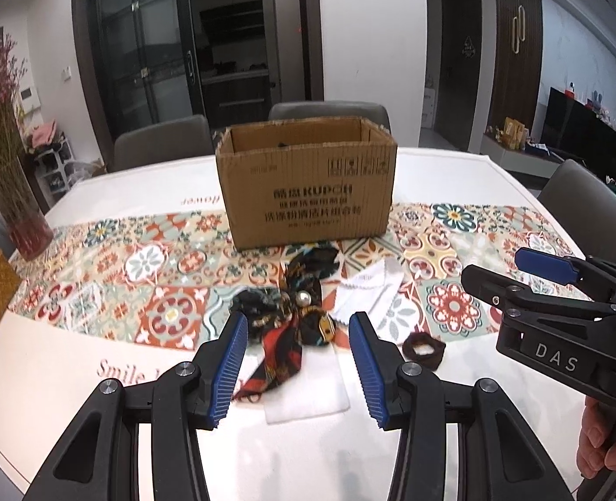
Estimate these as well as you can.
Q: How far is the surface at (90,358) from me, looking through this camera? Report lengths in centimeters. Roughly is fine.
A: About 25 centimeters from the camera.
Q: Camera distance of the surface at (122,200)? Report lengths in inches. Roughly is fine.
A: Approximately 22 inches.
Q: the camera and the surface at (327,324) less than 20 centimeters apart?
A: No.
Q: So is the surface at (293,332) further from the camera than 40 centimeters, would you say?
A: No.
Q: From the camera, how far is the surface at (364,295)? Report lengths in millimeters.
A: It's 327 millimeters away.
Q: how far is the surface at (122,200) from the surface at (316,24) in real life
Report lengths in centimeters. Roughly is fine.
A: About 126 centimeters, straight-line.
